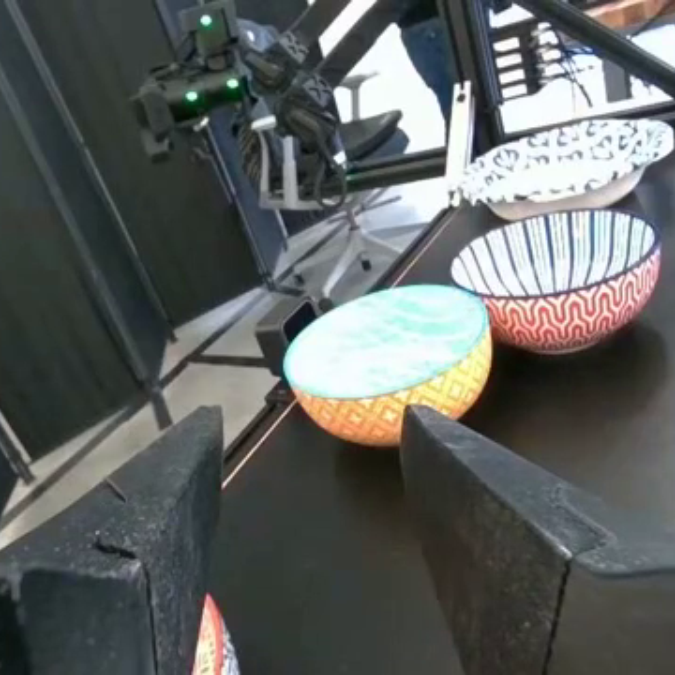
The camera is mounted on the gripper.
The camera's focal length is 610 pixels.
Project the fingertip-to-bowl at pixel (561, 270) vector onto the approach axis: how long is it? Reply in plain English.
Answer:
Counting only the direction the gripper points, the bowl at pixel (561, 270) is ahead of the jaw tips by 0.304m.
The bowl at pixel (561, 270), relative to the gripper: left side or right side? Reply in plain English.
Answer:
Horizontally, the bowl at pixel (561, 270) is offset from the gripper to the right.
